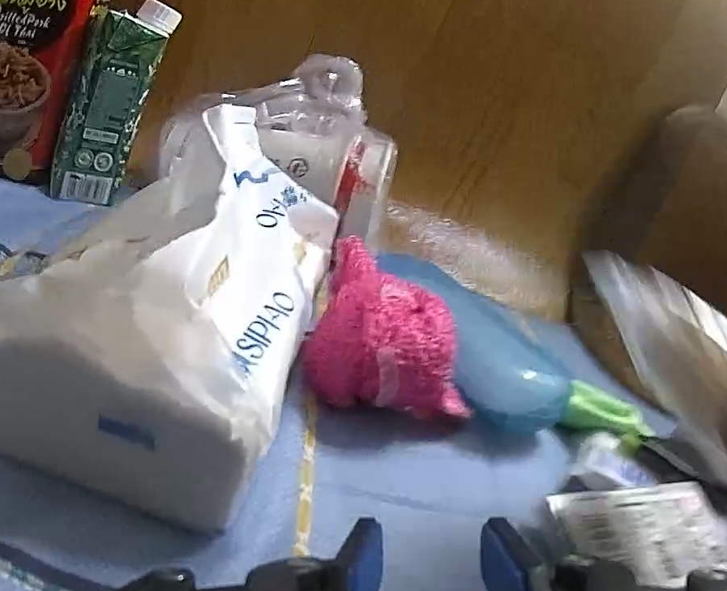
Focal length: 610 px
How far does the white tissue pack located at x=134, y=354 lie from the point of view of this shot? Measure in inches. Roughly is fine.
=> About 6 inches
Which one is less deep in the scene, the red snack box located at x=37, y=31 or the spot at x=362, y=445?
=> The spot at x=362, y=445
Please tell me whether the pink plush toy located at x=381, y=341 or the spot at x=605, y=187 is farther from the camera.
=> The spot at x=605, y=187
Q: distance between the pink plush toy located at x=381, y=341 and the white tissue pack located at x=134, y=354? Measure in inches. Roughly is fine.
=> About 4 inches
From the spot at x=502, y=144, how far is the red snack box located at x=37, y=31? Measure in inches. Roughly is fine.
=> About 14 inches
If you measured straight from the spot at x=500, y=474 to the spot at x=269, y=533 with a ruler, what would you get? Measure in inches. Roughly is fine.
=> About 5 inches
